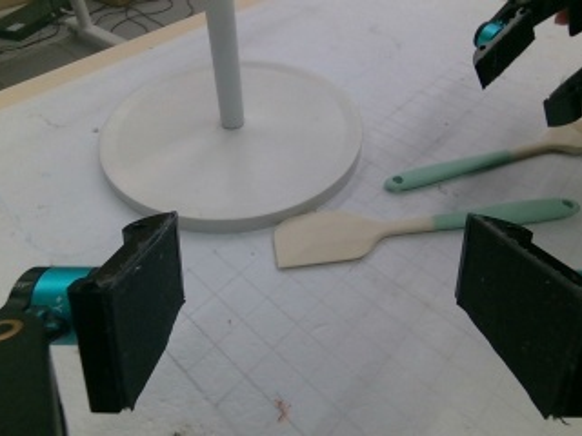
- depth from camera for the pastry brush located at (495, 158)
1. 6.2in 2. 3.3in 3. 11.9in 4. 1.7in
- 3. 11.9in
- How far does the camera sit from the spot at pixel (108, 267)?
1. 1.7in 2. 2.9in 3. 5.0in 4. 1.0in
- 2. 2.9in
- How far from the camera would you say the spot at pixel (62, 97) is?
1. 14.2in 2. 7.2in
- 1. 14.2in
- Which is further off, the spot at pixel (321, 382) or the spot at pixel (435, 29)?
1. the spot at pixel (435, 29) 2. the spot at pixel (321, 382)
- 1. the spot at pixel (435, 29)
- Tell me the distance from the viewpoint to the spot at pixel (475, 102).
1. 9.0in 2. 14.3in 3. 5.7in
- 2. 14.3in
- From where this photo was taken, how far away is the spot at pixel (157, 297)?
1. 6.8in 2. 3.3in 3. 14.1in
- 2. 3.3in
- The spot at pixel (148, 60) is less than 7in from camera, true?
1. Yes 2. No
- 2. No
